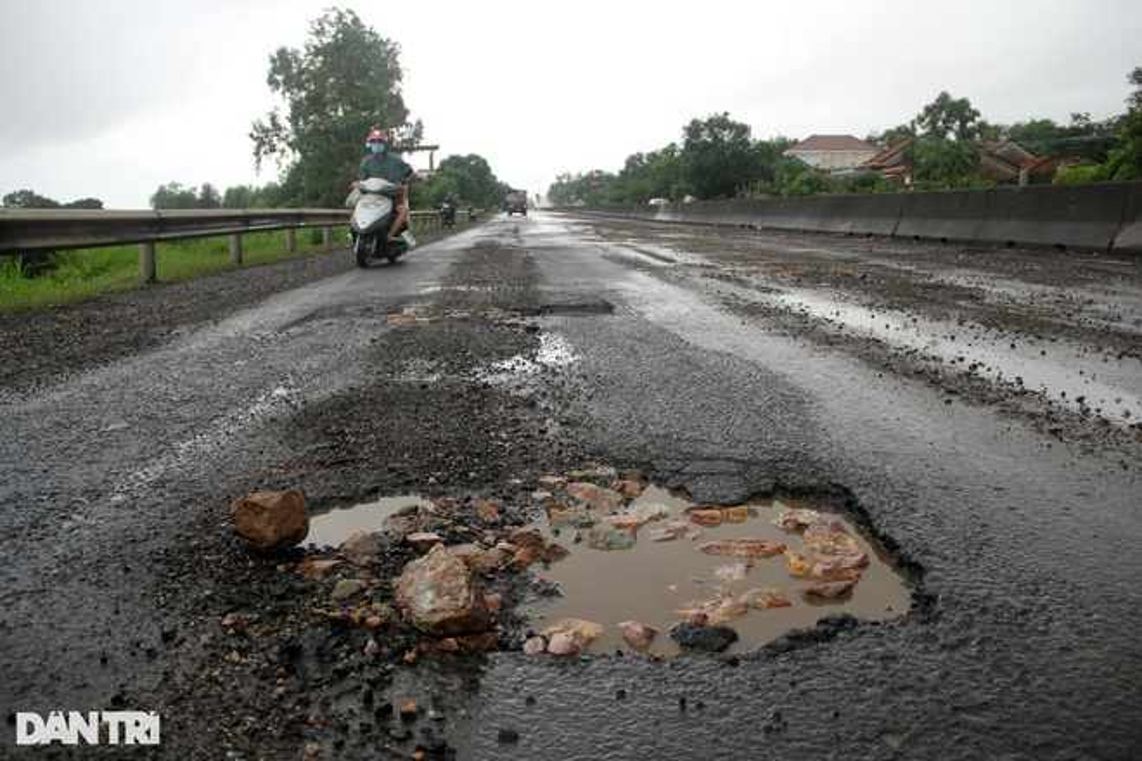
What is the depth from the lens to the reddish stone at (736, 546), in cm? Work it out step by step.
Opposite edges: (697, 548), (786, 547)
Actual size across the view ≈ 25.6 cm
Size in the image = √((786 - 697)² + (548 - 547)²) = 89 px
Focal length ≈ 830 px
Distance from the camera = focal length × actual size / size in the image = 830 × 25.6 / 89 = 238.7 cm
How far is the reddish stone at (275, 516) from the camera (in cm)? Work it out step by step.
Opposite edges: (230, 518), (310, 518)
Actual size across the view ≈ 21.8 cm
Size in the image = 310 - 230 = 80 px
Distance from the camera = focal length × actual size / size in the image = 830 × 21.8 / 80 = 226.2 cm
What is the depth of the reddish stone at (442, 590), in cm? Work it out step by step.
Opposite edges: (393, 592), (485, 592)
Actual size across the view ≈ 21.6 cm
Size in the image = 485 - 393 = 92 px
Distance from the camera = focal length × actual size / size in the image = 830 × 21.6 / 92 = 194.9 cm
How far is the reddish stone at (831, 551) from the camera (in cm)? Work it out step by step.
Opposite edges: (783, 554), (868, 555)
Actual size across the view ≈ 23.8 cm
Size in the image = √((868 - 783)² + (555 - 554)²) = 85 px
Distance from the camera = focal length × actual size / size in the image = 830 × 23.8 / 85 = 232.4 cm
